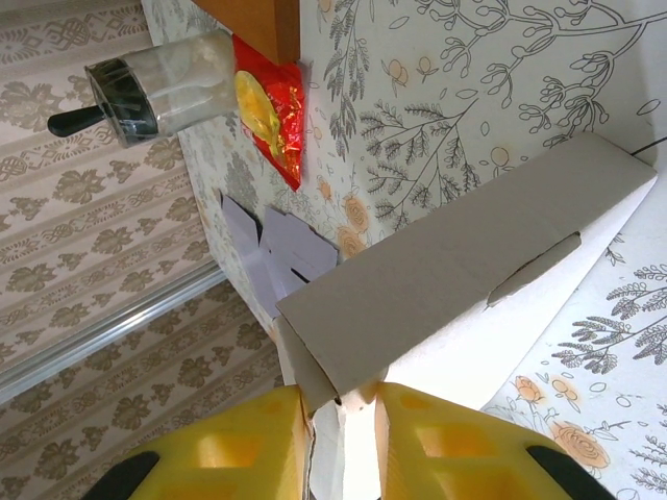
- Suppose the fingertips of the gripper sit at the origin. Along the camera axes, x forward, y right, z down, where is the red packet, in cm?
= (17.9, -3.8, -14.8)
